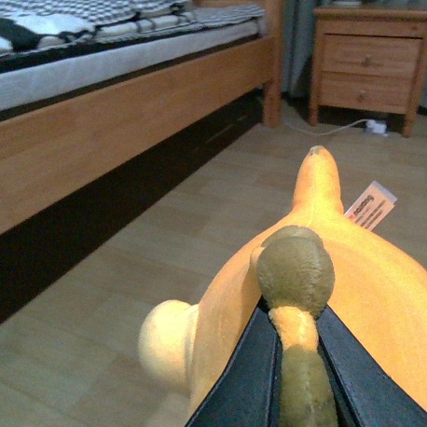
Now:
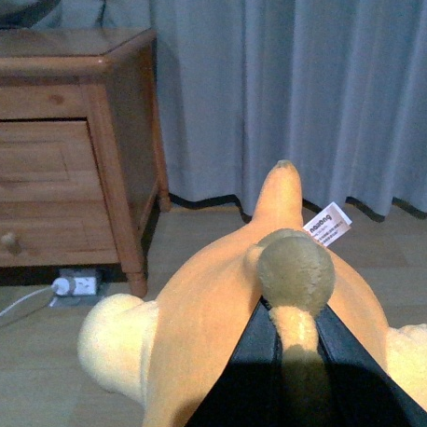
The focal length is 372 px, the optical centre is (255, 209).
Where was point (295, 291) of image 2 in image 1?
moved
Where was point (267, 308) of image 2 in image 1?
on the gripper
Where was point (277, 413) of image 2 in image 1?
on the gripper
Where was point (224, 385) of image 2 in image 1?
on the gripper
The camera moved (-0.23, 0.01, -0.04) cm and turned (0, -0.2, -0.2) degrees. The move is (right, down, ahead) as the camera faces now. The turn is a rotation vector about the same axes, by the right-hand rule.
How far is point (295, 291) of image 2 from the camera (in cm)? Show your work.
In image 1: it moved, so can't triangulate
Estimated depth ~ 7.3 cm
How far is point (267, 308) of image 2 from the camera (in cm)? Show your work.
In image 1: it moves with the camera, so can't triangulate
Estimated depth ~ 8.8 cm
